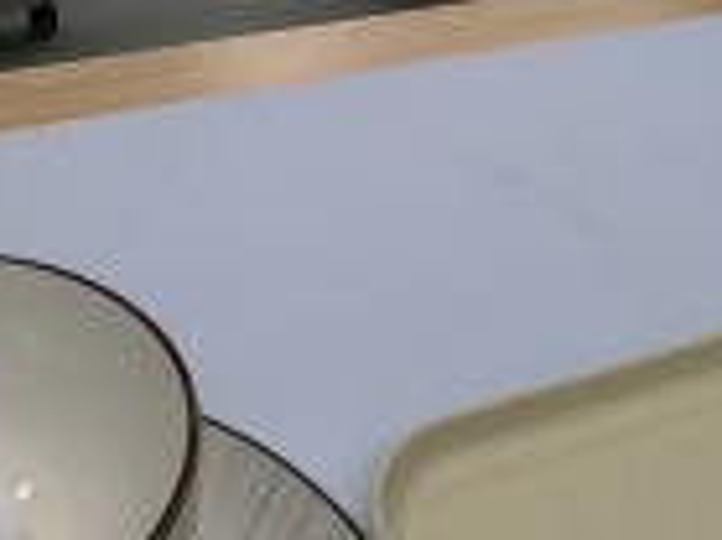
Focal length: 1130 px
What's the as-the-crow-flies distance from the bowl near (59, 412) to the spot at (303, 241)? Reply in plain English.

Roughly 15.4 centimeters in a straight line.

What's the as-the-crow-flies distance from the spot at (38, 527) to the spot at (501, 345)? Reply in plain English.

Roughly 15.2 centimeters in a straight line.

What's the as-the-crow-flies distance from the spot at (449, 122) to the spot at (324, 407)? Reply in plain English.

Roughly 17.8 centimeters in a straight line.

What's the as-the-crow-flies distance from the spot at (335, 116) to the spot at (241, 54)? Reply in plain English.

Roughly 9.9 centimeters in a straight line.

